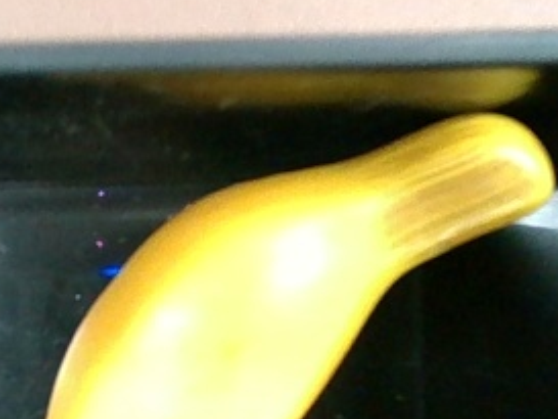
I'd like to know how much farther the spot at (440, 344) is than the spot at (174, 95) from where the camera is. I need it in meters. Answer in a sentence.
Answer:
The spot at (440, 344) is more remote from the camera than the spot at (174, 95) by 0.078 meters.
I'd like to know how much farther the spot at (234, 37) is than the spot at (507, 242) from where the camera is. I need it in meters. Answer in a sentence.
Answer:
The spot at (234, 37) is more remote from the camera than the spot at (507, 242) by 0.027 meters.
Would the spot at (105, 221) be more than 0.38 meters from the camera in this shot?
Answer:
no
Check whether the distance from the camera to the spot at (80, 184) is below 0.4 meters.
Answer:
yes
Depth reading at the spot at (397, 315)? I need it in meters. Answer in a sentence.
Answer:
The spot at (397, 315) lies at roughly 0.192 meters from the camera.
